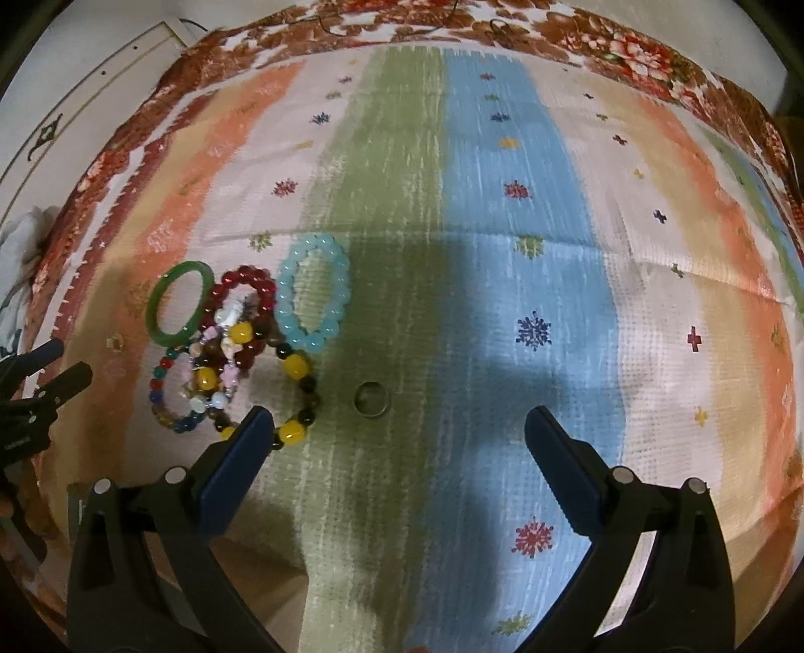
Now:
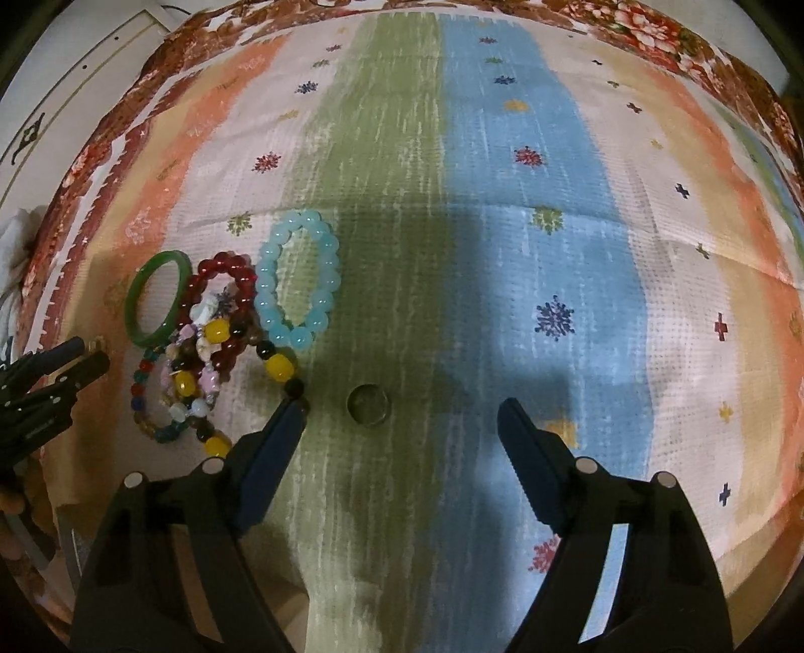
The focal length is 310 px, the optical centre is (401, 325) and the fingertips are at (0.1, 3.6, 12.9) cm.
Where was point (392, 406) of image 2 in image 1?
[392, 401]
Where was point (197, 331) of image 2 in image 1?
[222, 332]
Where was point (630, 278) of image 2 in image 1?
[604, 296]
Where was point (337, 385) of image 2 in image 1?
[345, 383]
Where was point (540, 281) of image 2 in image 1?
[522, 299]
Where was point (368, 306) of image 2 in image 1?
[373, 317]
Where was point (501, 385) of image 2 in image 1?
[486, 386]
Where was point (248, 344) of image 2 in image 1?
[267, 345]
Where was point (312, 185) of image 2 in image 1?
[326, 211]
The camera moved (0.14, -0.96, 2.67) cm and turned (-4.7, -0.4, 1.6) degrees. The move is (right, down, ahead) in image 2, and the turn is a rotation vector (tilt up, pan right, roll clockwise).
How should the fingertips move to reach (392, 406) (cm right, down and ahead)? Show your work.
Same point in image 1: (392, 401)
Lens distortion: small
Corrected for the turn = (392, 401) rotated by (4.7, 0.4, -1.6) degrees = (396, 375)
Parallax in y = 375 - 406 = -31 px
Pixels from centre = 375 - 325 = 50 px
Depth = (focal length * move down - pixels from centre * move ahead) / parallax = (310 * (-0.96) - 50 * 2.67) / (-31) = (-297.6 - 133.5) / (-31) = -431.1 / (-31) = 13.9 cm
Right of the camera = (x - centre x) * depth / focal length = (392 - 401) * 13.9 / 310 = -0.4 cm
Down from the camera = (y - centre y) * depth / focal length = (406 - 325) * 13.9 / 310 = 3.6 cm
From the fingertips = (right, down, depth) - fingertips = (-0.4, 3.6, 13.9) - (0.1, 3.6, 12.9) = (-0.5, 0.0, 1.0) cm
Is that point where the fingertips would close? maybe
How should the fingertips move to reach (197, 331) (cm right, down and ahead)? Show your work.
Same point in image 1: (222, 332)
Lens distortion: too large to triangulate
Depth by eye ≈ 13.6 cm
Right of the camera ≈ -10.7 cm
Down from the camera ≈ 0.3 cm
From the fingertips = (right, down, depth) - fingertips = (-10.7, 0.3, 13.6) - (0.1, 3.6, 12.9) = (-10.8, -3.3, 0.7) cm
Is that point where the fingertips would close? no
